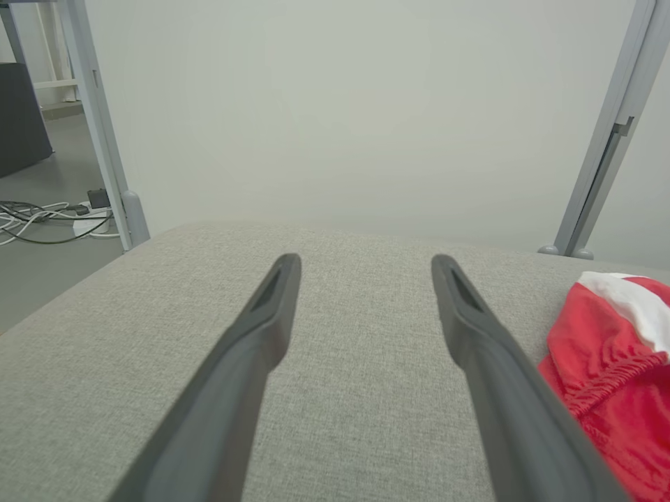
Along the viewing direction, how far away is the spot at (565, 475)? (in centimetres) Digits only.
4.8

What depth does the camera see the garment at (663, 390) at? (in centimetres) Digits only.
17.0

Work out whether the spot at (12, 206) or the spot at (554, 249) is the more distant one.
spot at (12, 206)

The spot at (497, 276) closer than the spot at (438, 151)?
Yes

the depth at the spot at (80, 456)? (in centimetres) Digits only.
20.2

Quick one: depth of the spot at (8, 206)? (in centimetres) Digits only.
143.0

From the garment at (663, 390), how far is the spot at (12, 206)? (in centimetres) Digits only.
192.2

